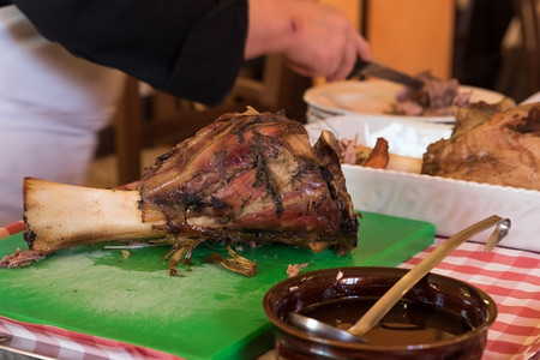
(1) What is the direct line distance between the knife at column 383, row 73 and the large bone at column 81, row 215? A rough figure will do.
Solution: About 69 cm.
(2) Could you tell me whether the large bone would fit into a gap 10 cm wide? Yes or no?
Solution: Yes.
(3) Longest side of the bowl rim — how long? A rough figure will do.
Solution: 16 cm, roughly.
(4) Which of the large bone or the bowl rim is the shorter distance from the camera?
Solution: That's the bowl rim.
